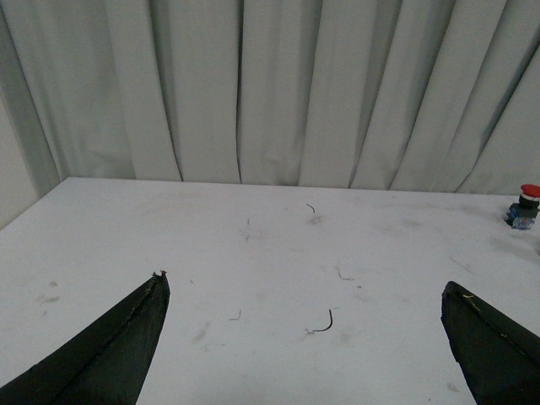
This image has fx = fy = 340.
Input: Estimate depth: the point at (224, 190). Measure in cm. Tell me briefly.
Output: The z-distance from the camera to the point at (224, 190) is 68 cm.
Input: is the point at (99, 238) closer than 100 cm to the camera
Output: Yep
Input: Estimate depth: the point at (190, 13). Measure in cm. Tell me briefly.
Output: The z-distance from the camera to the point at (190, 13) is 51 cm.
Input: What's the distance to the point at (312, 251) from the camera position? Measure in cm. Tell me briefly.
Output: Seen from the camera, the point at (312, 251) lies at a depth of 53 cm.
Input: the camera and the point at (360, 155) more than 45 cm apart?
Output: Yep
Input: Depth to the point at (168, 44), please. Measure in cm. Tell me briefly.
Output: The camera sees the point at (168, 44) at a depth of 54 cm.
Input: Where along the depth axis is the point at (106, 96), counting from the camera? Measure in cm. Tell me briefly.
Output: Along the camera's viewing axis, the point at (106, 96) is 60 cm out.
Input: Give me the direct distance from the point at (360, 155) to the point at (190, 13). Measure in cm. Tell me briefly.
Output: Between the point at (360, 155) and the point at (190, 13), the distance is 38 cm.
